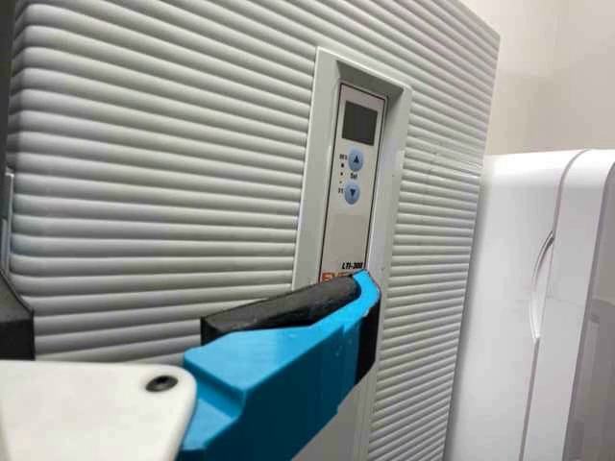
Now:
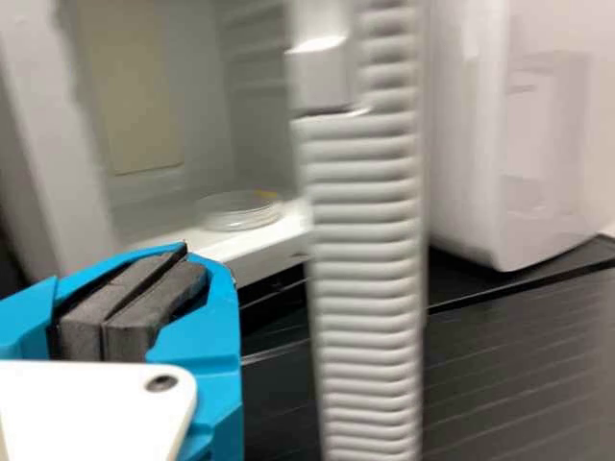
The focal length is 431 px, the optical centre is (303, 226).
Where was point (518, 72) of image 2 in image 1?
[557, 373]
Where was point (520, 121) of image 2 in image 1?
[556, 423]
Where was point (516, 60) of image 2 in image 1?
[556, 360]
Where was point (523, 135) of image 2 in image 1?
[558, 438]
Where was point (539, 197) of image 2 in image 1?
out of view
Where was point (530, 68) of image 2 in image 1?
[570, 372]
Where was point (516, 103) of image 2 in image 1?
[553, 403]
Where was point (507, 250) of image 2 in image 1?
out of view
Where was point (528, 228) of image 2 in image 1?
out of view
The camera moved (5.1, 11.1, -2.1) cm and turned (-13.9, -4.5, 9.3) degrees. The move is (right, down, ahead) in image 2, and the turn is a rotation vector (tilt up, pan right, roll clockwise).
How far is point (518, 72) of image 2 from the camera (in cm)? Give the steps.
Same point in image 1: (557, 373)
Lens distortion: small
With the camera's turn undone = (557, 373) rotated by (13.9, 4.5, -9.3) degrees = (606, 223)
Parallax in y = 223 − 72 = 151 px
Pixels from centre = 223 − 226 = -3 px
Depth = (focal length × move down − pixels from centre × move ahead) / parallax = (431 × 11.1 − (-3) × (-2.1)) / 151 = (4784.1 − 6.3) / 151 = 4777.8 / 151 = 31.6 cm
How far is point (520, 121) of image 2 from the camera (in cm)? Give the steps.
Same point in image 1: (556, 423)
Lens distortion: small
With the camera's turn undone = (556, 423) rotated by (13.9, 4.5, -9.3) degrees = (605, 270)
Parallax in y = 270 − 121 = 149 px
Pixels from centre = 270 − 226 = 44 px
Depth = (focal length × move down − pixels from centre × move ahead) / parallax = (431 × 11.1 − 44 × (-2.1)) / 149 = (4784.1 − (-92.4)) / 149 = 4876.5 / 149 = 32.7 cm
